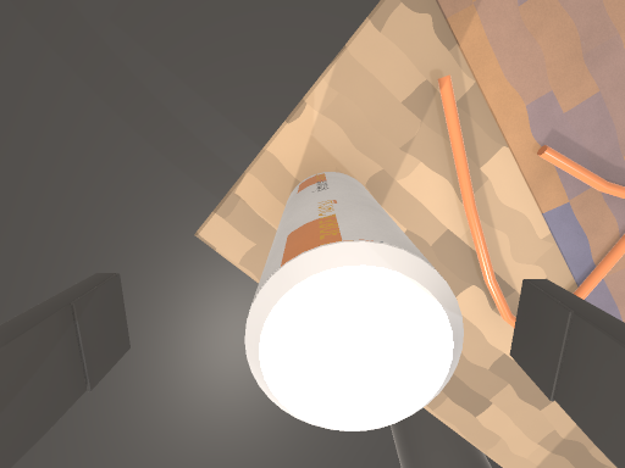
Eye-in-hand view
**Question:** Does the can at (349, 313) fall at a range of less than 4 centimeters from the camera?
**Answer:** No.

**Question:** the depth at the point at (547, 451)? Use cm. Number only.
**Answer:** 26.3

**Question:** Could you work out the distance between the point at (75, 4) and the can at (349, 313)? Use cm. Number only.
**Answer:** 94.9

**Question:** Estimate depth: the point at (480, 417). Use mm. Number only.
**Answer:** 253

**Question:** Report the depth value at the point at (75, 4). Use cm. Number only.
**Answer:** 71.9

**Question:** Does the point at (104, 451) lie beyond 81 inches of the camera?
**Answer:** No.

